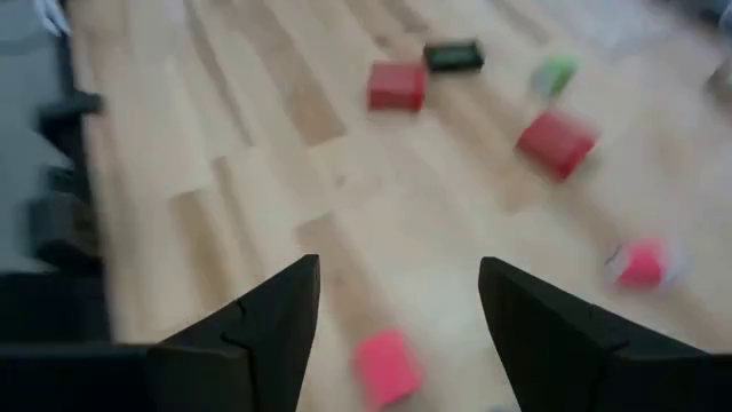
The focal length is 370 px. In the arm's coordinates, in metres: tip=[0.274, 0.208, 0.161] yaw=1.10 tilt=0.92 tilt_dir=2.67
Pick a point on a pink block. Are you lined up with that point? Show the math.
Pink block: at (384, 362)
Where the gripper would land if lowered straight down: (380, 360)
Offset right in the picture: about 0.003 m
Offset up in the picture: about -0.001 m
Picture right, in the arm's axes = (cos(yaw), sin(yaw)) = (cos(1.10), sin(1.10)) = (0.454, 0.891)
Picture up, in the arm's axes = (-sin(yaw), cos(yaw)) = (-0.891, 0.454)
Move = offset right * picture right + offset up * picture up = 0.003 * (0.454, 0.891) + (-0.001) * (-0.891, 0.454) = (0.002, 0.002) m
Goal = tip + move = (0.274, 0.208) + (0.002, 0.002) = (0.276, 0.210) m
Distance to move = sqrt(0.002^2 + 0.002^2) = 0.003 m
Lined up (within 0.02 m)? 0.003 < 0.02, so yes
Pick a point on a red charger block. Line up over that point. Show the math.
Red charger block: at (397, 80)
Where the gripper would land if lowered straight down: (380, 360)
Offset right in the picture: about 0.021 m
Offset up in the picture: about 0.261 m
Picture right, in the arm's axes = (cos(yaw), sin(yaw)) = (cos(1.10), sin(1.10)) = (0.454, 0.891)
Picture up, in the arm's axes = (-sin(yaw), cos(yaw)) = (-0.891, 0.454)
Move = offset right * picture right + offset up * picture up = 0.021 * (0.454, 0.891) + 0.261 * (-0.891, 0.454) = (-0.223, 0.137) m
Goal = tip + move = (0.274, 0.208) + (-0.223, 0.137) = (0.051, 0.345) m
Distance to move = sqrt((-0.223)^2 + 0.137^2) = 0.262 m
Lined up before moving (within 0.02 m)? 0.262 >= 0.02, so no
